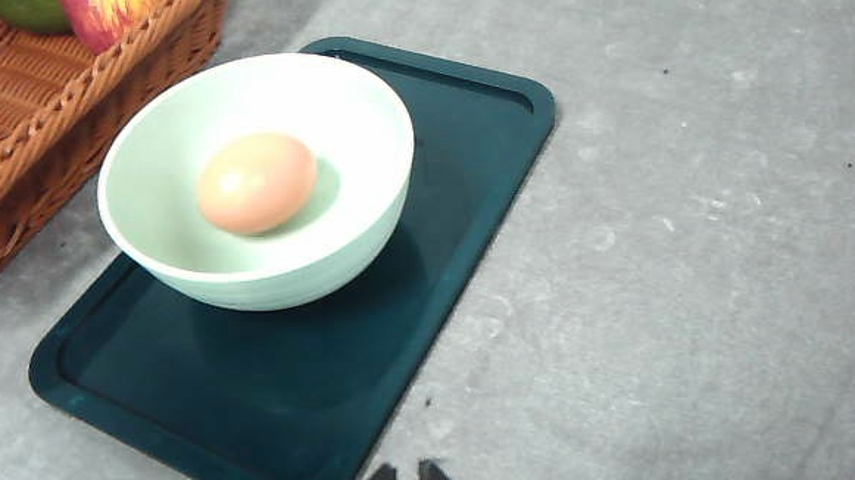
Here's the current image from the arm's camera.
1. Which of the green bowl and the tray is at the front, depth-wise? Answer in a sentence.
The closer one is the green bowl.
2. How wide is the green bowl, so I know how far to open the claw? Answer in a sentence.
My estimate is 127 mm.
